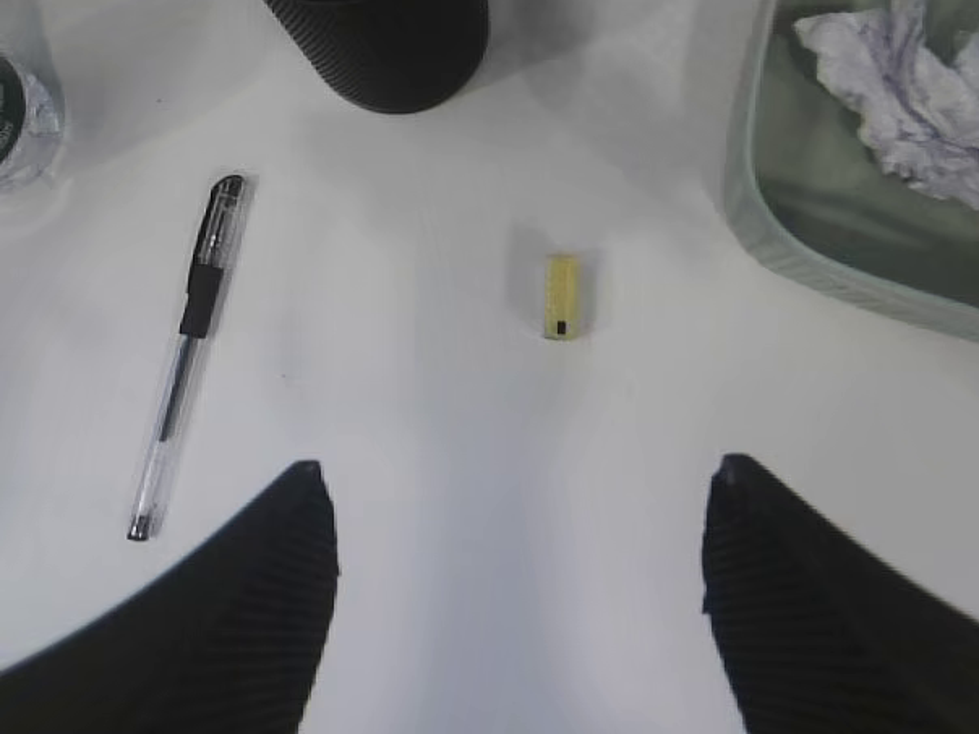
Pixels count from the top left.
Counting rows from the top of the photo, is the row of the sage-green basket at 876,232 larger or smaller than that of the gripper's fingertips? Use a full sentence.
The row number is smaller for the sage-green basket at 876,232.
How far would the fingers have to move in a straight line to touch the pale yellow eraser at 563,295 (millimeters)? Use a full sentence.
The straight-line distance between the gripper tips and the pale yellow eraser at 563,295 is 186 mm.
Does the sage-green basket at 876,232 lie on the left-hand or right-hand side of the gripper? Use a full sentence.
To grasp the sage-green basket at 876,232, the jaws have to slide right.
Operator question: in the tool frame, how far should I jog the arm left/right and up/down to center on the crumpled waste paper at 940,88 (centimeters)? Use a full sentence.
The sideways and vertical offset from the gripper's axis to the crumpled waste paper at 940,88 is 15.8 cm to the right and 2.8 cm up.
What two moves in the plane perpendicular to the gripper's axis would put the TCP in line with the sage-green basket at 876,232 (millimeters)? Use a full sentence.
The alignment correction needed for the sage-green basket at 876,232 in gripper coordinates is 148 mm to the right and 29 mm down.
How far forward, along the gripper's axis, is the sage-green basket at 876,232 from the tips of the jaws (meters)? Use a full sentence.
In the pointing direction, the distance still to close between the jaws and the sage-green basket at 876,232 is 0.200 m.
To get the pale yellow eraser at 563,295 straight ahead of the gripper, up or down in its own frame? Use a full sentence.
In gripper coordinates, pointing straight at the pale yellow eraser at 563,295 requires the gripper to move down.
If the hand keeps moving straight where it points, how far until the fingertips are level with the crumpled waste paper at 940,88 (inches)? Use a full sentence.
Along the tool axis, the crumpled waste paper at 940,88 sits beyond the tool tip by 7.7 in.
